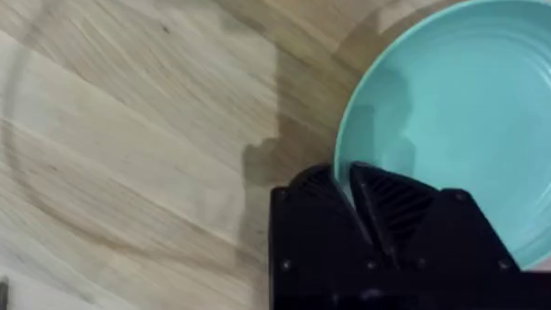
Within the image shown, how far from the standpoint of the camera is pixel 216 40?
7.36 inches

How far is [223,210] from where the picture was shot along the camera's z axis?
0.216 m

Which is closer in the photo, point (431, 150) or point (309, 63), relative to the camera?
point (309, 63)

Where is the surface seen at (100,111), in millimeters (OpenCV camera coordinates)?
(-101, -25, 192)

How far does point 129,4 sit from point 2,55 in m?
0.076

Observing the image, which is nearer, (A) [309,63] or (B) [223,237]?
(A) [309,63]

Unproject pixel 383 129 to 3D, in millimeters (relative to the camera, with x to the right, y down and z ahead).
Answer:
(66, -16, 208)

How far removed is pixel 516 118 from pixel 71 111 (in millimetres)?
269

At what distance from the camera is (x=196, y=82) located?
192 mm

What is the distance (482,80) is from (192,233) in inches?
8.04

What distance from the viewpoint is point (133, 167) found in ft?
0.666

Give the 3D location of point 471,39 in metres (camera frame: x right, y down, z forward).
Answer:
(0.114, -0.067, 0.199)

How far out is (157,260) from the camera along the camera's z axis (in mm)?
223

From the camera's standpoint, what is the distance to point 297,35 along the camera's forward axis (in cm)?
19.0

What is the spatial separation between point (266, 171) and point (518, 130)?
160 millimetres

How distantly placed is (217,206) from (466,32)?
7.13 inches

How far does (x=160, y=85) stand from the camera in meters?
0.191

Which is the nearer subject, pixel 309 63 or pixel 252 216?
pixel 309 63

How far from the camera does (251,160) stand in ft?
0.683

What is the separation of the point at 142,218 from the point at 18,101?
97 millimetres

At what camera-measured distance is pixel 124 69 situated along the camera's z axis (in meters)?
0.187
